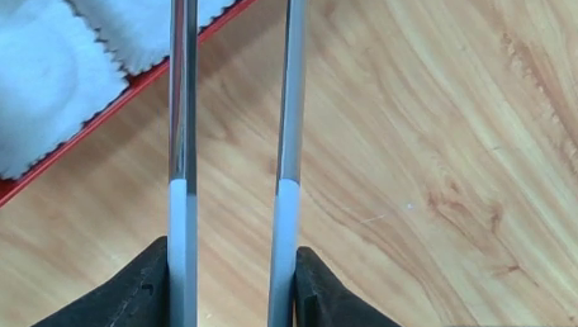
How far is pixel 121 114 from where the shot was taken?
0.840ft

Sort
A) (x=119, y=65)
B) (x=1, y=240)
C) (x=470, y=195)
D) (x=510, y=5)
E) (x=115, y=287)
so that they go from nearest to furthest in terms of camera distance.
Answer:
1. (x=115, y=287)
2. (x=119, y=65)
3. (x=1, y=240)
4. (x=510, y=5)
5. (x=470, y=195)

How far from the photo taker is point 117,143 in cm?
26.0

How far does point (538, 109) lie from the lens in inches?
12.36

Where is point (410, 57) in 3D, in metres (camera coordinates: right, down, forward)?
(0.061, -0.054, 0.286)

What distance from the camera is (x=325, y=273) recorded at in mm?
118

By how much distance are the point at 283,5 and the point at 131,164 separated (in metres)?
0.106

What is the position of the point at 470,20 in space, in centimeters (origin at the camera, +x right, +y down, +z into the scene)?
(9.3, -7.3, 28.8)

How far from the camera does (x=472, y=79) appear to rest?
298 mm

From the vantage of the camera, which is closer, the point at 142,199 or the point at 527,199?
the point at 142,199

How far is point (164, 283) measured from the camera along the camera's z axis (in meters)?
0.125

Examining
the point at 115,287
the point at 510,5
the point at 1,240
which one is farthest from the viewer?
the point at 510,5

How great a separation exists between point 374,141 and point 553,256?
15.0 cm

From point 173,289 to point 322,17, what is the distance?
18.4 cm

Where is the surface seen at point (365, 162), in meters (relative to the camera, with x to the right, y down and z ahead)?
(0.041, 0.000, 0.297)

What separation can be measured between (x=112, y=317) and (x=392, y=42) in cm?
22.5

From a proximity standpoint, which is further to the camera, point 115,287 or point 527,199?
point 527,199

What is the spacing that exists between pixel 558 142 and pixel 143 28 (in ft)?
0.788

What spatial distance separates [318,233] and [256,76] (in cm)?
9.4

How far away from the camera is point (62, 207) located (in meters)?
0.261

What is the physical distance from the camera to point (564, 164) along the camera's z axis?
32.9 centimetres

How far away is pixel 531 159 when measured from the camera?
1.059ft

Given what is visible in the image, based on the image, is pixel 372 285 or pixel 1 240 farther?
pixel 372 285
